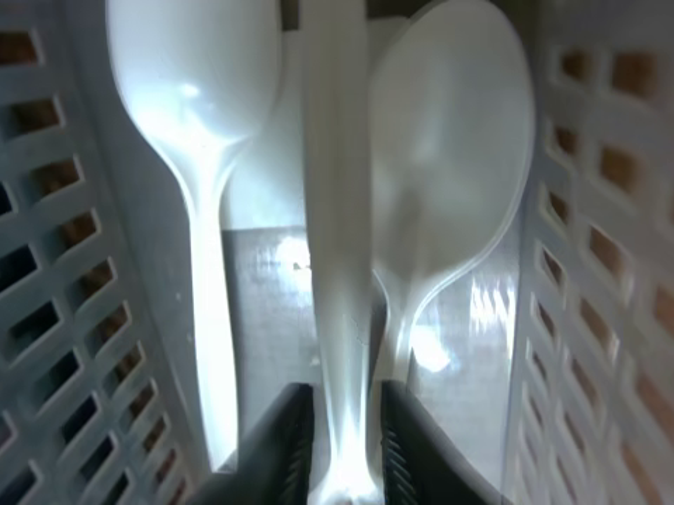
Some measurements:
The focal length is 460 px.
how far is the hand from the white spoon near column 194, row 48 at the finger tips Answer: 0.09 meters.
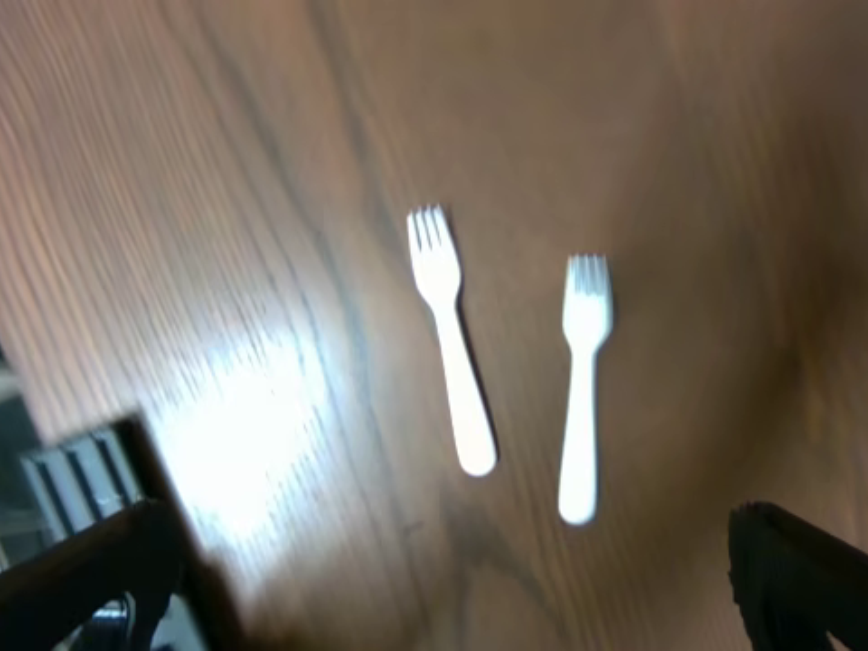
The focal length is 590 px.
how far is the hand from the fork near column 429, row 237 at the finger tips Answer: 0.28 meters.
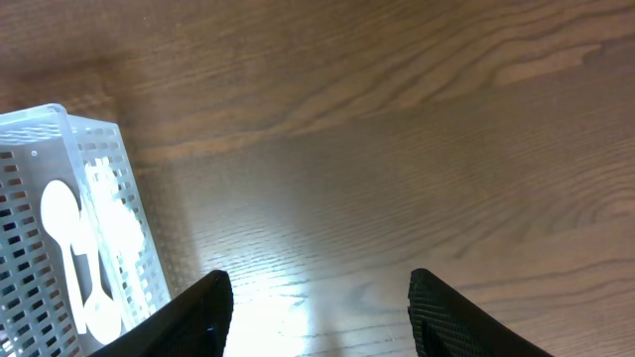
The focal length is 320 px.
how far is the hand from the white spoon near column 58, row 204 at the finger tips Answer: 0.36 meters.
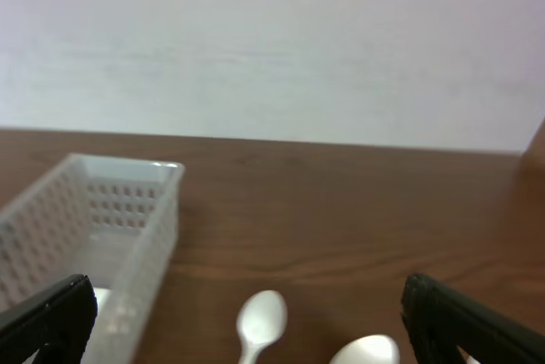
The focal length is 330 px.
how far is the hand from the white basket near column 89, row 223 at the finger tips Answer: 0.32 meters.
